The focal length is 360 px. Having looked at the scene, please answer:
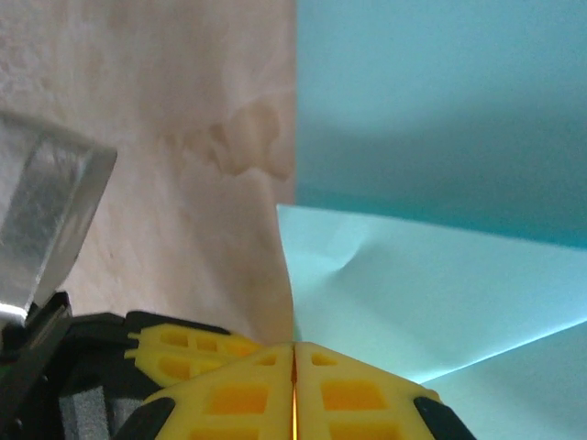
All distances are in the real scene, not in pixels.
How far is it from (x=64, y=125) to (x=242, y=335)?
222 millimetres

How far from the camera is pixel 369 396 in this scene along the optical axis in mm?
71

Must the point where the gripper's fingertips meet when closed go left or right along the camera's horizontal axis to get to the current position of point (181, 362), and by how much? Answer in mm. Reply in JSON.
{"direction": "left", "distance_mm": 36}

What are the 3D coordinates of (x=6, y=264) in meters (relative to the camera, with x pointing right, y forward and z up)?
(-0.062, 0.077, -0.009)

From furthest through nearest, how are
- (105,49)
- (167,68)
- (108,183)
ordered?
(108,183), (105,49), (167,68)

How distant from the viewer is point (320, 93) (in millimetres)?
111

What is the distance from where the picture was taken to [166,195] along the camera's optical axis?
0.183 m

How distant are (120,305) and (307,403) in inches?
8.77

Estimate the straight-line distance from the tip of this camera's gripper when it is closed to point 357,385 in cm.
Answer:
2.6

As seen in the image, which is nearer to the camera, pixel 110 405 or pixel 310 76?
pixel 110 405

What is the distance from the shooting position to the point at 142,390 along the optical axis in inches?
3.68

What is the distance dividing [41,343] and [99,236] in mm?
164

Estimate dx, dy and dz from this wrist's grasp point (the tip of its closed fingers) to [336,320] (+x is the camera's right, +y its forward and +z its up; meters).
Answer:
(0.014, 0.028, 0.003)

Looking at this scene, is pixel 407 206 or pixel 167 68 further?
pixel 167 68

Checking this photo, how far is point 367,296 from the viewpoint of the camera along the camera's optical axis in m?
0.112

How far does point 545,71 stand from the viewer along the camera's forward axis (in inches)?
2.92

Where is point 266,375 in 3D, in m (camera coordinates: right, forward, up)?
(-0.005, 0.072, -0.030)

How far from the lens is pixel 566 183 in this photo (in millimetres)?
75

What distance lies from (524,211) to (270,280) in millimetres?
90

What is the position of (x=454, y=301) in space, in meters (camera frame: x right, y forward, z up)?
(0.042, 0.094, -0.020)

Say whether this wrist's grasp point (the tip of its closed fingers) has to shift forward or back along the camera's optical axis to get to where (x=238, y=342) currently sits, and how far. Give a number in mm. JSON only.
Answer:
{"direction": "forward", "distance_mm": 44}

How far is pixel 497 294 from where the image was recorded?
87 mm

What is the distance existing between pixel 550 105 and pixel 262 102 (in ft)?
0.283

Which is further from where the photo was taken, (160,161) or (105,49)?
(105,49)

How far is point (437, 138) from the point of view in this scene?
3.58 inches

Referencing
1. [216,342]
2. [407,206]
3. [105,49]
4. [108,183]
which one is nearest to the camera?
[407,206]

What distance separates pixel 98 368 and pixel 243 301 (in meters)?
0.064
